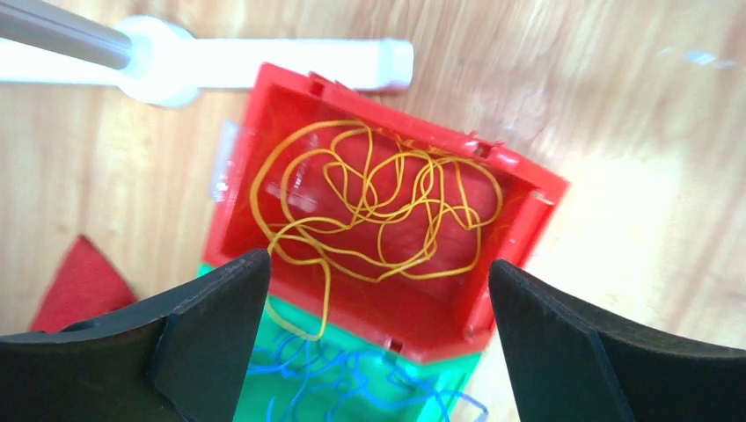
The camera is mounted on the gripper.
- The red cloth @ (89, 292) — how far ahead of the fingertips along the approach axis?
- 7.4 cm.
- Please say if the red cloth is on the left or right of the tool.
- Left.
